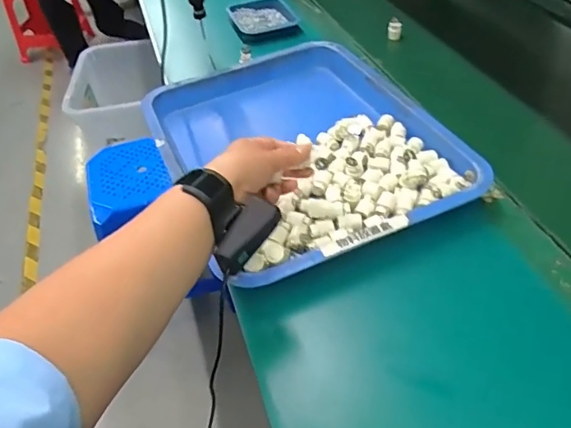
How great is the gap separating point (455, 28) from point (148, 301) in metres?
1.233

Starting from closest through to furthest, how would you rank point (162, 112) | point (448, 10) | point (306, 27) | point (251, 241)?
point (251, 241), point (162, 112), point (306, 27), point (448, 10)

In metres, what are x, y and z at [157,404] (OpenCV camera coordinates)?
(-0.307, 0.456, 1.172)

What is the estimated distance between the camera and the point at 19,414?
0.805 ft

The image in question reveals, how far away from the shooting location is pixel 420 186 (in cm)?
59.0

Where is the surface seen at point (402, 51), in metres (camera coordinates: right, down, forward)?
(0.219, -0.304, 0.925)

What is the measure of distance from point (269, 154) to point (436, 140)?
0.851 ft

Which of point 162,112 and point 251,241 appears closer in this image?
point 251,241

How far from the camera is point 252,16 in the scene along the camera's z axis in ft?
3.329

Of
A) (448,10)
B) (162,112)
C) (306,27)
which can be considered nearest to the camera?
(162,112)

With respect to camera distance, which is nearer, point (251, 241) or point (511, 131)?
point (251, 241)

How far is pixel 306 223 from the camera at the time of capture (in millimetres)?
561

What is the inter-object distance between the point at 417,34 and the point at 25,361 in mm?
858

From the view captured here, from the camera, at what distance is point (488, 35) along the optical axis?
1.311 meters

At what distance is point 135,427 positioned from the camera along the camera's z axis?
1150 millimetres

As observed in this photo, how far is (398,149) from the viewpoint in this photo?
0.639 meters

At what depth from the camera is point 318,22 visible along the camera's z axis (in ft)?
3.234

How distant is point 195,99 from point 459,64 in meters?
0.476

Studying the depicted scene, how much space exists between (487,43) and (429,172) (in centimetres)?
89.7

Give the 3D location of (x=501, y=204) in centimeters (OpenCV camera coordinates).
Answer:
(25.5, -1.1, 58.5)

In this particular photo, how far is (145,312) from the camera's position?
371 millimetres

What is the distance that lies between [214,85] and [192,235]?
44.7 centimetres
